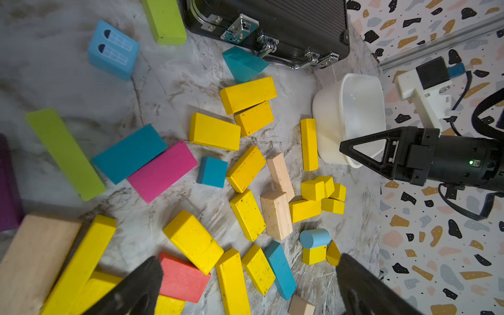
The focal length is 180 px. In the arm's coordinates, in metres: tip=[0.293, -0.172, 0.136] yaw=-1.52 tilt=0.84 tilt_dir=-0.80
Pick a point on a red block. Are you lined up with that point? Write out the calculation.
Red block: at (183, 278)
Going straight down, the gripper lands at: (184, 224)
Gap right in the image ≈ 0.005 m
Gap up in the image ≈ -0.054 m
Image right, in the arm's axes = (cos(yaw), sin(yaw)) = (cos(-1.52), sin(-1.52)) = (0.051, -0.999)
Image up, in the arm's axes = (-sin(yaw), cos(yaw)) = (0.999, 0.051)
Move = gap right * image right + gap up * image up = 0.005 * (0.051, -0.999) + (-0.054) * (0.999, 0.051) = (-0.054, -0.008) m
Goal = tip + move = (0.293, -0.172) + (-0.054, -0.008) = (0.239, -0.180) m
Distance to move = sqrt((-0.054)^2 + (-0.008)^2) = 0.055 m
Lined up (within 0.02 m)? 0.055 >= 0.02, so no
